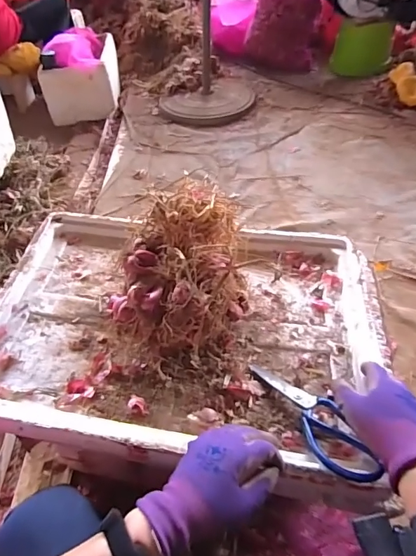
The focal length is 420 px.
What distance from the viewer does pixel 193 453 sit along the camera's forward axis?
0.44 metres

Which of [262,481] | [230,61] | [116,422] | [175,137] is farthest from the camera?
[230,61]

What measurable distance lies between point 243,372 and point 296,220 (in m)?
0.84

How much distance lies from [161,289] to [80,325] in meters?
0.16

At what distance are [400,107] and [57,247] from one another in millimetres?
1630

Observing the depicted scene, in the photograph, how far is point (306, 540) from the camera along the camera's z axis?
0.61 metres

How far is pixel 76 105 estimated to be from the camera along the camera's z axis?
72.08 inches

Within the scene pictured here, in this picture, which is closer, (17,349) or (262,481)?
(262,481)

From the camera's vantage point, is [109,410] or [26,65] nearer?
[109,410]

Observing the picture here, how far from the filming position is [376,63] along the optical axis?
2.01m

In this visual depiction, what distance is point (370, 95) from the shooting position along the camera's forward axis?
1.89 metres

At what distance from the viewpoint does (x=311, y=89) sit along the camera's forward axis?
198.1 centimetres

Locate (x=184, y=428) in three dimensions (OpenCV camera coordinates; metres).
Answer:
(-0.031, 0.185, 0.525)

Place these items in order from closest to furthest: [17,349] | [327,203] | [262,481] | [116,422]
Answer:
[262,481] < [116,422] < [17,349] < [327,203]

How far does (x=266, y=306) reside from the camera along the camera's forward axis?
0.68 metres

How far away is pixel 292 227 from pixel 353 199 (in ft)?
0.83

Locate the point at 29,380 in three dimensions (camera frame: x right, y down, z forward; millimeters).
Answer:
(-249, 142, 559)

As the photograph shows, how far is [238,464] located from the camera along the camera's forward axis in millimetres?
418

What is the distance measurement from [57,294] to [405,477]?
0.52 m

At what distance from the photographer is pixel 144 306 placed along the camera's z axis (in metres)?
0.55

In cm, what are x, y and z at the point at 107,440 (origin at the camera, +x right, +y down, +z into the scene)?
(-11.9, 18.8, 48.3)

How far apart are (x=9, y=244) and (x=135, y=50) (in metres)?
1.51
